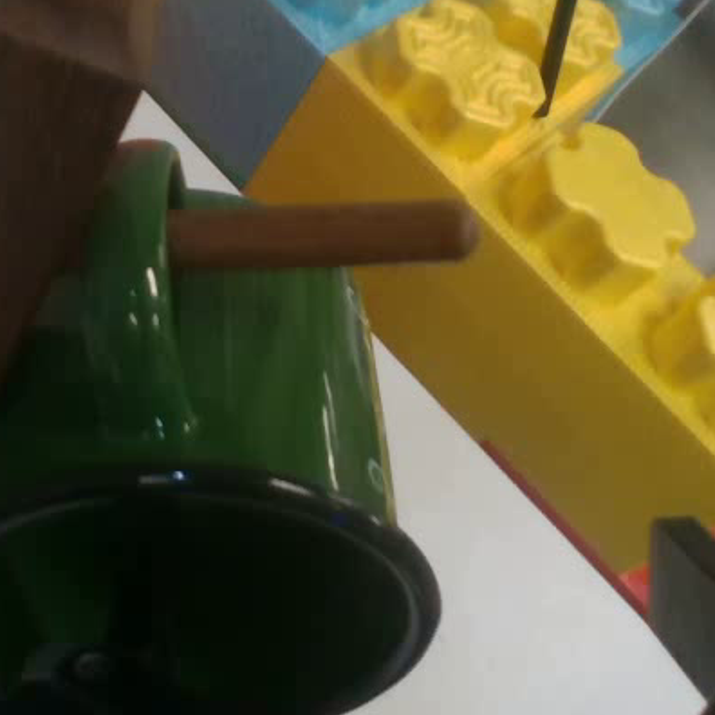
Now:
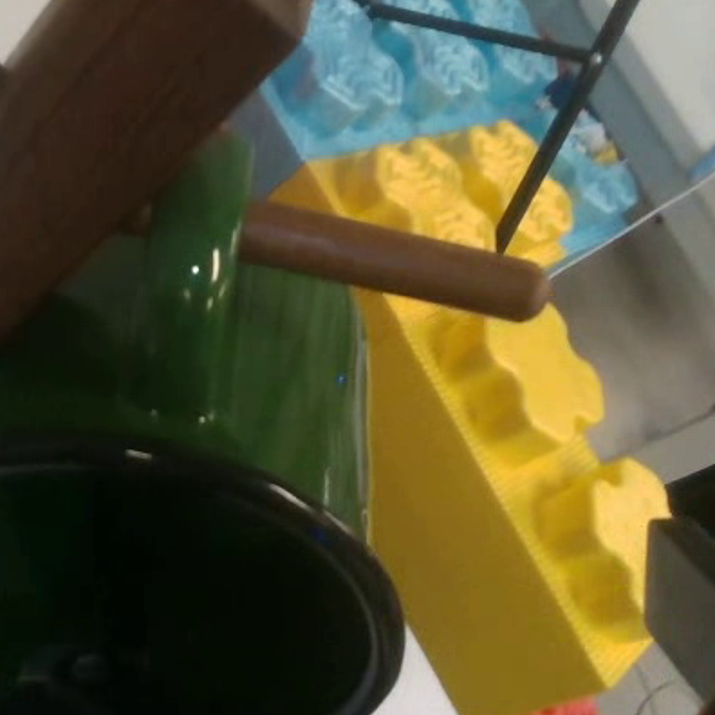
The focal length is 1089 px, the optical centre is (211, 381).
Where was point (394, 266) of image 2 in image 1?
[321, 240]
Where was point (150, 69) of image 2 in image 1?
[22, 142]
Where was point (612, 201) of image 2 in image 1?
[659, 1]
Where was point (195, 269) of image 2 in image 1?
[133, 293]
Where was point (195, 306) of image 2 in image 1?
[143, 327]
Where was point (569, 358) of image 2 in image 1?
[647, 180]
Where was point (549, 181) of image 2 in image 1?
[585, 0]
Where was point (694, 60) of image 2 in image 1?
out of view
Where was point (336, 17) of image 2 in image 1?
out of view
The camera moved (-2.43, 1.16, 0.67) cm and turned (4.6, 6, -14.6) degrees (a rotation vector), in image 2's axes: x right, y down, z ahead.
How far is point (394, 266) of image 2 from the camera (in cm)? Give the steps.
Same point in image 1: (321, 240)
Lens distortion: small
Without the rotation = (321, 240) rotated by (-4.6, -6, 14.6) degrees = (228, 345)
Shift in x = 228 − 394 = -166 px
Pixels from centre = 228 − 211 = 17 px
Depth = (focal length × move right − pixels from centre × move ahead) / shift = (1089 × (-2.43) − 17 × 0.67) / (-166) = (-2646.27 − 11.39) / (-166) = -2657.66 / (-166) = 16.0 cm
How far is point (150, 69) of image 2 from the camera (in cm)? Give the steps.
Same point in image 1: (22, 142)
Lens distortion: small
Without the rotation = (22, 142) rotated by (-4.6, -6, 14.6) degrees = (-36, 173)
Shift in x = -36 − 150 = -186 px
Pixels from centre = -36 − 211 = -247 px
Depth = (focal length × move right − pixels from centre × move ahead) / shift = (1089 × (-2.43) − (-247) × 0.67) / (-186) = (-2646.27 − (-165.49)) / (-186) = -2480.78 / (-186) = 13.3 cm
